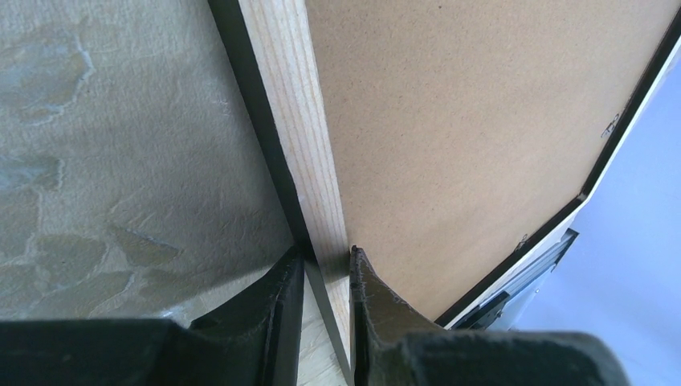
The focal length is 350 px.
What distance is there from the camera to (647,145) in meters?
0.471

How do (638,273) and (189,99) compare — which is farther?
(638,273)

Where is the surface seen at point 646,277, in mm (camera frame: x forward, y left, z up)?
(524, -463, -125)

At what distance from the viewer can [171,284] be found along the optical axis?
0.388ft

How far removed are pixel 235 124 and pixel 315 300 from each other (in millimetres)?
60

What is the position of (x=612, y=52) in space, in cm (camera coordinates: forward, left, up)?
(23.7, -18.5, 10.0)

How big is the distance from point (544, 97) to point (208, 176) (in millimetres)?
204

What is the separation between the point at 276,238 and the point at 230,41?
76mm

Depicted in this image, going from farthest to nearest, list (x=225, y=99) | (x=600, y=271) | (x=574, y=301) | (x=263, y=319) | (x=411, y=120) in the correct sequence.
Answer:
(x=574, y=301), (x=600, y=271), (x=411, y=120), (x=225, y=99), (x=263, y=319)

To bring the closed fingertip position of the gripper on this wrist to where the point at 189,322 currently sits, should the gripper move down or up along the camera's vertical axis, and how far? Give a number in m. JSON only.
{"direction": "down", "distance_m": 0.025}

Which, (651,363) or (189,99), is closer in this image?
(189,99)

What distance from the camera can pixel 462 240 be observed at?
26.0 centimetres

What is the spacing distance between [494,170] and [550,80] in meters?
0.062

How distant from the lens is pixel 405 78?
0.430 feet

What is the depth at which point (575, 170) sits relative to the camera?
0.343m

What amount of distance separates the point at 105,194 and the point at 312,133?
0.193 feet

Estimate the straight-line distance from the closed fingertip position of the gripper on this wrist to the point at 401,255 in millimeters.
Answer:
74

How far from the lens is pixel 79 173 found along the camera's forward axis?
82 millimetres

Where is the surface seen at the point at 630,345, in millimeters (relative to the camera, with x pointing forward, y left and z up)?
(574, -478, -251)

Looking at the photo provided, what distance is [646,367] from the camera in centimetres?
56.3

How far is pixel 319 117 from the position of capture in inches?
4.19

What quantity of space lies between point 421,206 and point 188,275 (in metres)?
0.123

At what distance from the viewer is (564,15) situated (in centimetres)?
17.4

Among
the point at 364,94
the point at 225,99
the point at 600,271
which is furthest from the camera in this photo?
the point at 600,271

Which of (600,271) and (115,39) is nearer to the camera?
(115,39)

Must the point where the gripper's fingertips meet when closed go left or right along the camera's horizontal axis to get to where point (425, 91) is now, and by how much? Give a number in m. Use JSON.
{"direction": "right", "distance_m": 0.041}

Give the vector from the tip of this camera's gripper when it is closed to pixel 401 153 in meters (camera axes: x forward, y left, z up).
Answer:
(0.006, -0.033, 0.043)
